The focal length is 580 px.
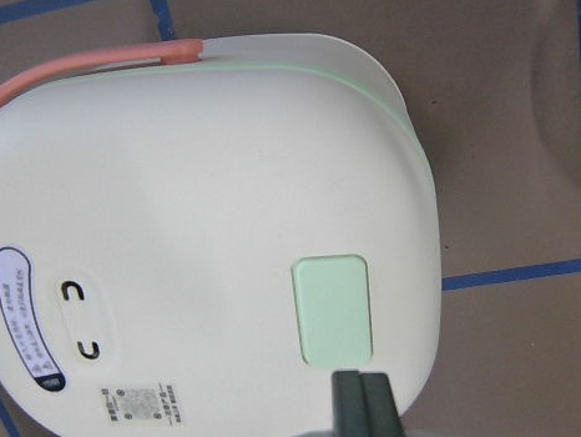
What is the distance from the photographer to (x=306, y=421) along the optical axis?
0.226m

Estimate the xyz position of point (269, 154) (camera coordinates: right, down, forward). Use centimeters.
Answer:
(-0.7, -2.1, 18.6)

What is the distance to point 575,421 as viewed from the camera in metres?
0.433

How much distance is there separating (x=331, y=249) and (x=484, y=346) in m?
0.269

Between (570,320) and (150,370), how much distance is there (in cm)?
30.4

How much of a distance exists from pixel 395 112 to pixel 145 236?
98 mm

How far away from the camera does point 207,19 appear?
346 mm

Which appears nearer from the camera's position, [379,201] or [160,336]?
[379,201]

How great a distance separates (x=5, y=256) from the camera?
212 mm

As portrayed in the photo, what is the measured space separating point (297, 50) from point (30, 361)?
16.3cm

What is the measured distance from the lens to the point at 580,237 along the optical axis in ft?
1.218

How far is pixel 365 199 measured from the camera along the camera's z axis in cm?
18.9

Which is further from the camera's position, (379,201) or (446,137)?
(446,137)

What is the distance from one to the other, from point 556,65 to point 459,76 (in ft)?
0.185

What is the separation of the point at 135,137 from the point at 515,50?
0.788ft

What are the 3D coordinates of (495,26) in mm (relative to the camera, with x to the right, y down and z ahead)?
(119, -111, 324)

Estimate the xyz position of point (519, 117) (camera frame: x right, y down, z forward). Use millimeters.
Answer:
(140, -62, 344)

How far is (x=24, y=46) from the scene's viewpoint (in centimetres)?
36.9

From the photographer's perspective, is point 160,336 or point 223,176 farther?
point 160,336

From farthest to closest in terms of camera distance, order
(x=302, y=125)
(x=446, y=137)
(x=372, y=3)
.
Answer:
(x=446, y=137) → (x=372, y=3) → (x=302, y=125)

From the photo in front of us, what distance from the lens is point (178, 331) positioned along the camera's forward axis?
0.704 feet

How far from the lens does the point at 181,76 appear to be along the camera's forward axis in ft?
0.656

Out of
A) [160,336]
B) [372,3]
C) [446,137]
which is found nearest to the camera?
[160,336]
